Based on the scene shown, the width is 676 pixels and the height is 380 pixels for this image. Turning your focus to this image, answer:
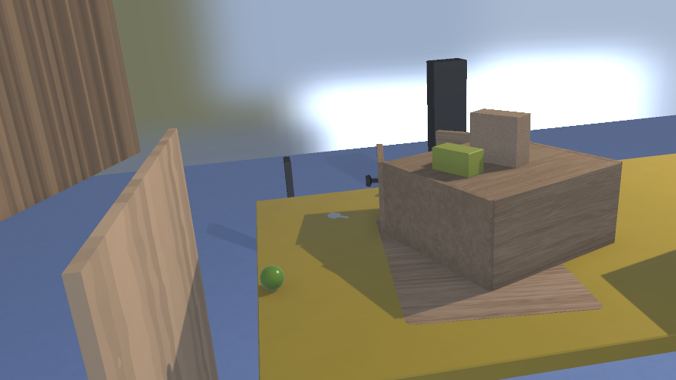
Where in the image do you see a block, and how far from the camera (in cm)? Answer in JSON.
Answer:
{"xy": [458, 160], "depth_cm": 96.5}

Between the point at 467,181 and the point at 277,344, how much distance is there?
1.379 feet

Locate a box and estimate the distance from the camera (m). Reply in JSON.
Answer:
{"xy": [501, 136], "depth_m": 0.997}

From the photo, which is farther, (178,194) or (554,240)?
(178,194)

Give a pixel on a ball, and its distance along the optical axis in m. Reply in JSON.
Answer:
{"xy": [271, 277], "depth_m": 0.926}

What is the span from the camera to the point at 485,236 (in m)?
0.871

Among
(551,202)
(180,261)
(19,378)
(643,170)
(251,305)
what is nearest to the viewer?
(551,202)

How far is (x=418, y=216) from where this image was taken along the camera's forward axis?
102.3 centimetres

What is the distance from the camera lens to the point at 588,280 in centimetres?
90.6

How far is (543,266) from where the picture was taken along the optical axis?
0.942m

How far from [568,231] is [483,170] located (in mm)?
179

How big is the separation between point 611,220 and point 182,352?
0.861 metres

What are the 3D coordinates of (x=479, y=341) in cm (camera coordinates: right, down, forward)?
(19.9, 21.2, 76.6)

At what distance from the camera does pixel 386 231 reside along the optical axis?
1.137 m

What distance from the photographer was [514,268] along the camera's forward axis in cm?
90.4

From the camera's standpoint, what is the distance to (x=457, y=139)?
1295mm

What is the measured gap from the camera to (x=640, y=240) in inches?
40.72

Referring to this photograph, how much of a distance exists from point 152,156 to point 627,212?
994 millimetres

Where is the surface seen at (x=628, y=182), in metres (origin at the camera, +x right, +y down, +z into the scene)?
(0.716, -0.020, 1.347)

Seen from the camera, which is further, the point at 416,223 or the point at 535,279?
the point at 416,223
